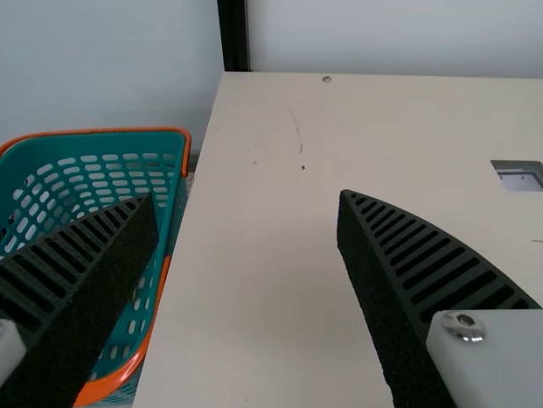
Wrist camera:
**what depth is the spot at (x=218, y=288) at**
308 millimetres

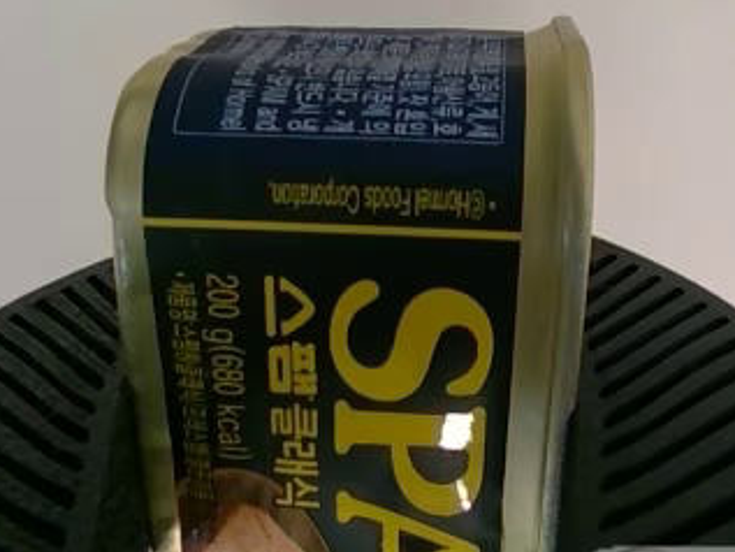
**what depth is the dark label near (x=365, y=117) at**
91 millimetres

